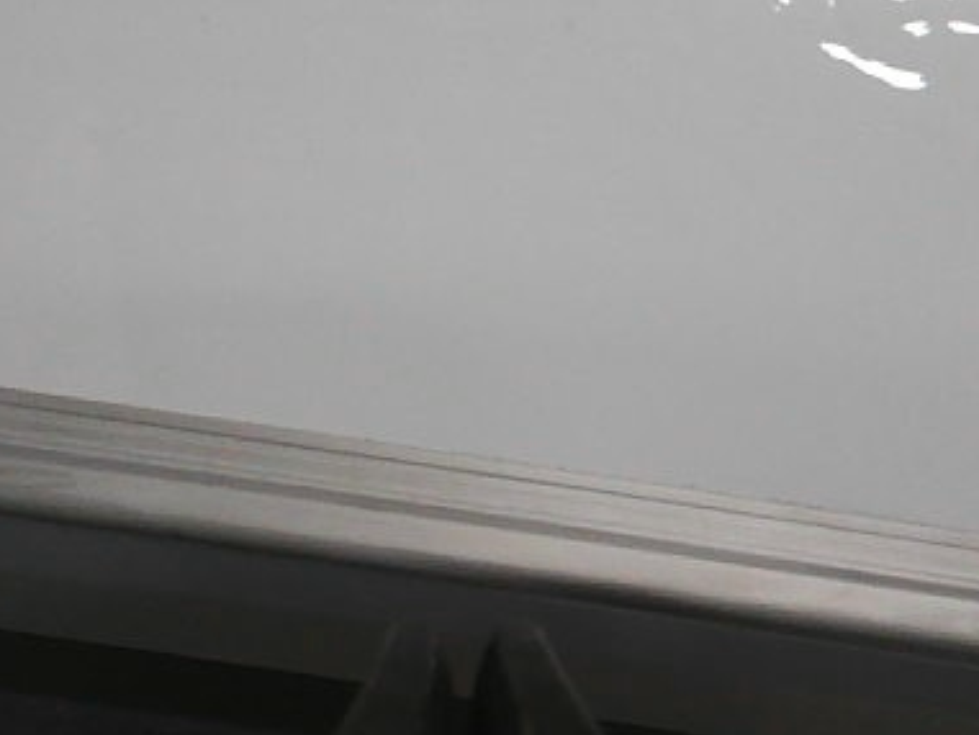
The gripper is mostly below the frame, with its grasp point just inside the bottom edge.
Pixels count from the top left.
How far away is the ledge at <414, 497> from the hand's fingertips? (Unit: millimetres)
86 mm
